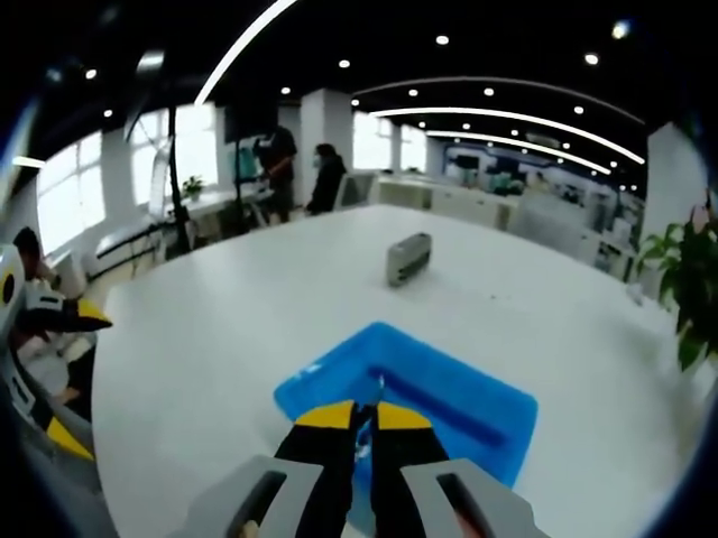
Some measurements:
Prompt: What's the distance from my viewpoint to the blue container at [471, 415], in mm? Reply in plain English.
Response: The distance between the lens and the blue container at [471, 415] is 173 mm.

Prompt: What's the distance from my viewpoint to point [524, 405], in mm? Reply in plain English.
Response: The distance between the lens and point [524, 405] is 137 mm.

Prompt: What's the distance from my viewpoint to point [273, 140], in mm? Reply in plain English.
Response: The distance between the lens and point [273, 140] is 1810 mm.

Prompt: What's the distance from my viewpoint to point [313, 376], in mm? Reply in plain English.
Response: The distance between the lens and point [313, 376] is 176 mm.

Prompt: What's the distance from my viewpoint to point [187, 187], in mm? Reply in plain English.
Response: The distance between the lens and point [187, 187] is 2184 mm.

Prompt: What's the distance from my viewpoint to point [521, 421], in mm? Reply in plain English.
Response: The distance between the lens and point [521, 421] is 134 mm.

